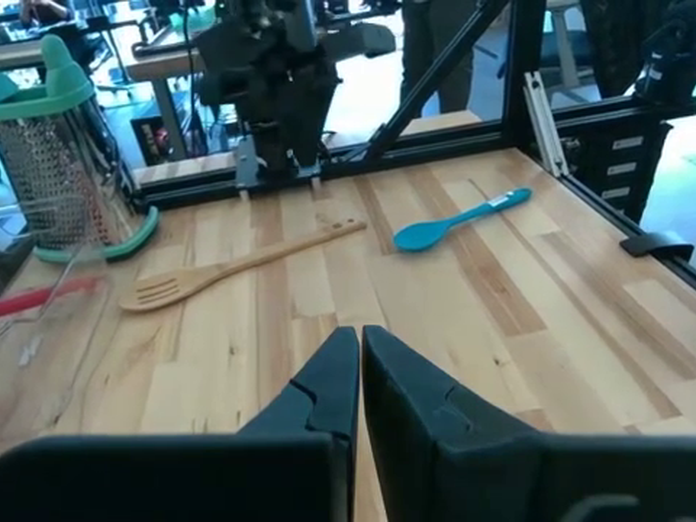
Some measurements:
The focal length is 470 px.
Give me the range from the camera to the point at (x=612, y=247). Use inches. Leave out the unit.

19.6

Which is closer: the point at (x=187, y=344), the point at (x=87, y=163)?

point at (x=187, y=344)

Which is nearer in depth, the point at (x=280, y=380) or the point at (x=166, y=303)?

point at (x=280, y=380)

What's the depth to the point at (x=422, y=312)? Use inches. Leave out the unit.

17.7

